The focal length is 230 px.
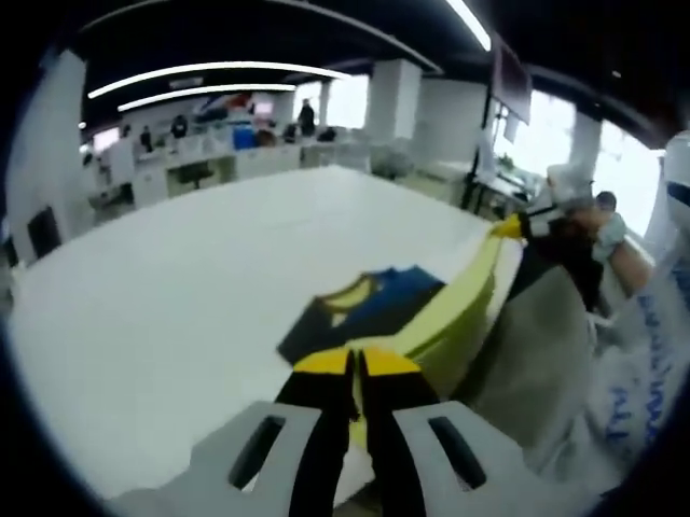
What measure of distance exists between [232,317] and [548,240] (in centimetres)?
53.8

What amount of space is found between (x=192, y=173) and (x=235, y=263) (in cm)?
300.3

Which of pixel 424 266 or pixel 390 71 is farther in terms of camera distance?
pixel 390 71

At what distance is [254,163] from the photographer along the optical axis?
2162 mm

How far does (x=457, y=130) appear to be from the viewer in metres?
3.962

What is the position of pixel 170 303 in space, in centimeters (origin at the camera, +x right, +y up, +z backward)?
(-35.6, -9.9, -33.2)

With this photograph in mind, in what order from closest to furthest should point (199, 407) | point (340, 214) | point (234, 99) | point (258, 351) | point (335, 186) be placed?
point (199, 407) < point (258, 351) < point (340, 214) < point (335, 186) < point (234, 99)

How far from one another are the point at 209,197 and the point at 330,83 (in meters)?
5.660

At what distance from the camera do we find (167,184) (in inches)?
64.86

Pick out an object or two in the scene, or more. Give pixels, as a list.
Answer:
- white printed sleeve (636, 365)

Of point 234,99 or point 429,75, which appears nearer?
point 429,75

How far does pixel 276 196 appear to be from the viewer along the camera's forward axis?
0.837 metres

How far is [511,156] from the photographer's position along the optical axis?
9.680 feet

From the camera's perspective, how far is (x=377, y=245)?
1.943ft

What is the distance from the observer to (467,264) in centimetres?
55.1

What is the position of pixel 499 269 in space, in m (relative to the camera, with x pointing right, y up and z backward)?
(0.403, -0.048, -0.542)

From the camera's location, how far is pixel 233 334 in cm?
31.1

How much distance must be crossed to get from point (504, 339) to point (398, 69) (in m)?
4.683
